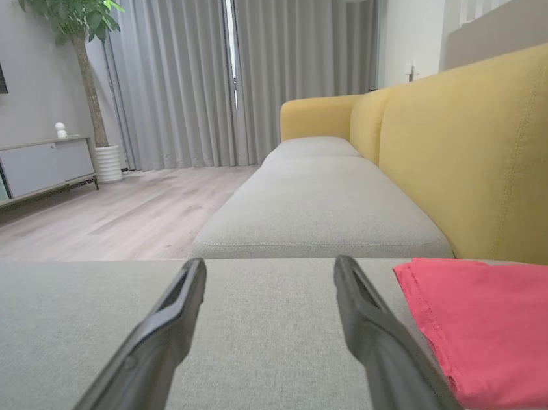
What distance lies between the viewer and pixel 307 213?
72.2 cm

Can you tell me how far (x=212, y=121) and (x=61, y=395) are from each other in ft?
12.33

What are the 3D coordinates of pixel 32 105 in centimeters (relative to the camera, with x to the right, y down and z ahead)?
(-203.9, -84.3, 270.0)

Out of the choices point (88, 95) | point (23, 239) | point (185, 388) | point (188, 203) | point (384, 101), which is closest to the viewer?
point (185, 388)

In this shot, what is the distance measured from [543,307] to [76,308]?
45.5 cm

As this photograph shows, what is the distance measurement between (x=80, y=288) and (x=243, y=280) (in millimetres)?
218

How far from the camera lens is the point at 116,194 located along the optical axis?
2746 mm

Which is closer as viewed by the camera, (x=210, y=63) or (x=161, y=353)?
(x=161, y=353)

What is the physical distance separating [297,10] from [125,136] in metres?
2.38

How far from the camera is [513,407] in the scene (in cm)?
18.2

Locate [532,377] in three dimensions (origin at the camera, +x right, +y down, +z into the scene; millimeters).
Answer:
(167, 111, 193)

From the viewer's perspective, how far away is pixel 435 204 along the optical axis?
0.78 m

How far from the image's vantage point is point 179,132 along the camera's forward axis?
3.87m

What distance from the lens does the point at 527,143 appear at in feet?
1.67

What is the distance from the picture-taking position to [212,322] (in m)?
0.31

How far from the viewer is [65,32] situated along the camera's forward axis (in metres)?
2.98

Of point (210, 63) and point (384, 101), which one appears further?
point (210, 63)

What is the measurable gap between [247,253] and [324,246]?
15.3 centimetres

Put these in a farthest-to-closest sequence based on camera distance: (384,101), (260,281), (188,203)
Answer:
(188,203) → (384,101) → (260,281)

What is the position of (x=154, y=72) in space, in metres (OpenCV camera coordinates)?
(-1.349, -1.489, 3.730)

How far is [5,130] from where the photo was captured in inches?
95.42

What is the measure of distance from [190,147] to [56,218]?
1989 millimetres

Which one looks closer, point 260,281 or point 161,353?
point 161,353
